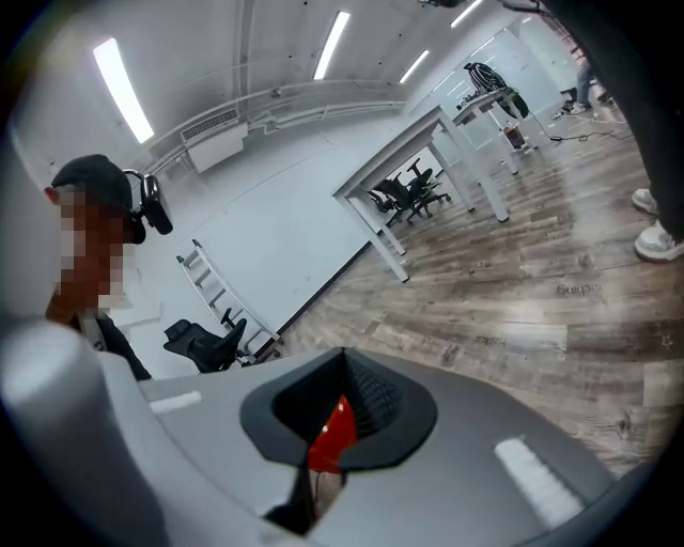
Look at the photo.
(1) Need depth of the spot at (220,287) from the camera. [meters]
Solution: About 1.877 meters.
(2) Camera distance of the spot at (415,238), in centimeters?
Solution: About 153.1 centimeters.
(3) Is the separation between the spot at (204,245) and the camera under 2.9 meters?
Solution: Yep.
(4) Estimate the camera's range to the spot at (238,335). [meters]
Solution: About 1.246 meters.
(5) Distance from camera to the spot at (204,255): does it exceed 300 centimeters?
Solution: Nope.
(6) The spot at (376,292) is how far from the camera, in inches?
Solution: About 47.3 inches.
